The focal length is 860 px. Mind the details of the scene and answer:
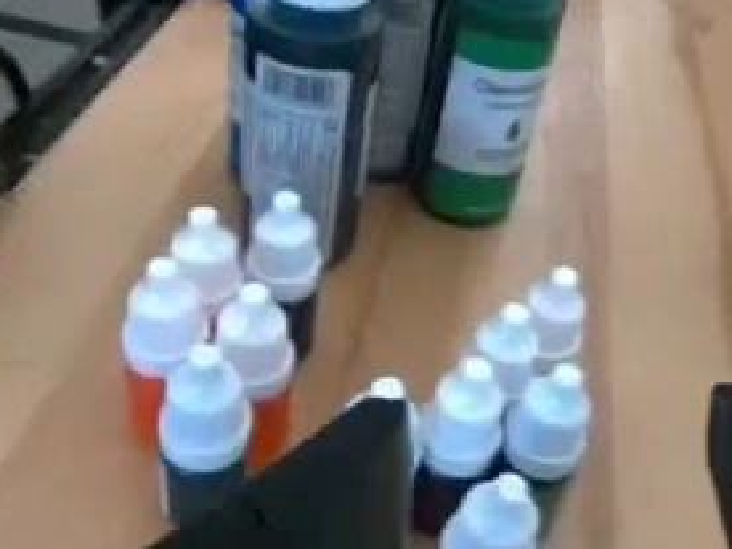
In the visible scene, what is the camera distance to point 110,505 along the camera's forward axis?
0.645ft

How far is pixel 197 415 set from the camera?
171 mm

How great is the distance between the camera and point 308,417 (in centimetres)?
21.9

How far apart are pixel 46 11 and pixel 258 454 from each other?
2.060 metres

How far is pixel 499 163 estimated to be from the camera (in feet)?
0.862

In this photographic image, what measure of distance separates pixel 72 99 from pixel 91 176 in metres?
0.046

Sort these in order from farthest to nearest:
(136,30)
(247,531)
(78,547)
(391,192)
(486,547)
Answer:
(136,30), (391,192), (78,547), (486,547), (247,531)

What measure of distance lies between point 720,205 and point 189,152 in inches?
7.55

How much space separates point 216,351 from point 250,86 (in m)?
0.083

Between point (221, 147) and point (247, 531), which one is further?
point (221, 147)

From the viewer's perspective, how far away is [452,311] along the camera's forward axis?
0.252 m

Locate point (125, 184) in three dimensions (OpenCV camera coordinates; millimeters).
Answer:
(-73, -28, 280)

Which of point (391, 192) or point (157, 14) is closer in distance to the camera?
point (391, 192)

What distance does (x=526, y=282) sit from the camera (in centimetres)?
26.5

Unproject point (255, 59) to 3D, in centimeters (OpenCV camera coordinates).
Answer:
(-2.6, -5.3, 21.8)

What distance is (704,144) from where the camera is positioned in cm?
34.1

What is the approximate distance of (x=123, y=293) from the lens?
24.4 cm

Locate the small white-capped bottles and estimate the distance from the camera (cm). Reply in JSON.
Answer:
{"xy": [491, 438], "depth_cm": 17.5}
